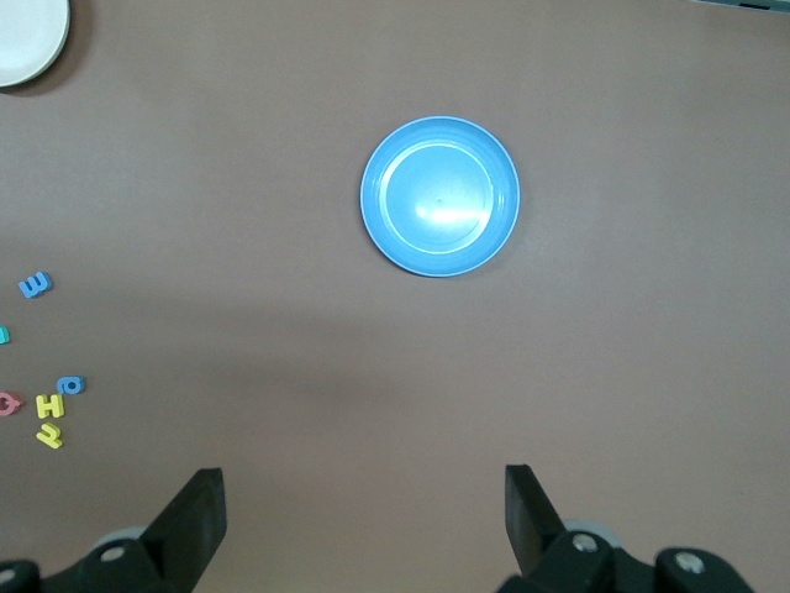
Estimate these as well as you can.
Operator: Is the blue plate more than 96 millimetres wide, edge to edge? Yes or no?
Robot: Yes.
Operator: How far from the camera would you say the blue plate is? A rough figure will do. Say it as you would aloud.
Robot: Six hundred eight millimetres.
